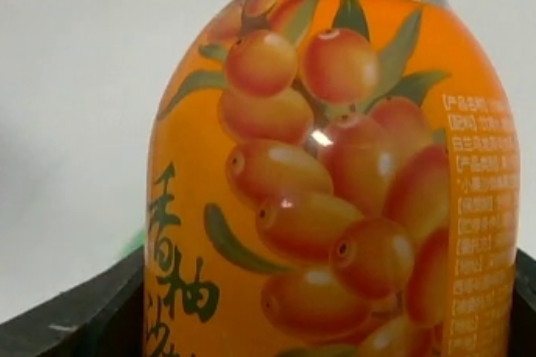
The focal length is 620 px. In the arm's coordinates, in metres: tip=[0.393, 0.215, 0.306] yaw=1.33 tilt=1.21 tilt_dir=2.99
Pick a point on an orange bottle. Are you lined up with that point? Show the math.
Orange bottle: pixel (332, 164)
Going straight down, the gripper lands at: (320, 234)
Gap right in the picture ~ 0.018 m
Gap up in the picture ~ -0.006 m, ignoring height (the point only appears above the landing spot because of the viewpoint)
Picture right, in the arm's axes = (cos(yaw), sin(yaw)) = (cos(1.33), sin(1.33)) = (0.238, 0.971)
Picture up, in the arm's axes = (-sin(yaw), cos(yaw)) = (-0.971, 0.238)
Move = gap right * picture right + gap up * picture up = 0.018 * (0.238, 0.971) + (-0.006) * (-0.971, 0.238) = (0.010, 0.016) m
New position = tip + move = (0.393, 0.215) + (0.010, 0.016) = (0.403, 0.231) m
Length of the move = sqrt(0.010**2 + 0.016**2) = 0.019 m
Lined up (within 0.02 m)? 0.019 < 0.02, so yes
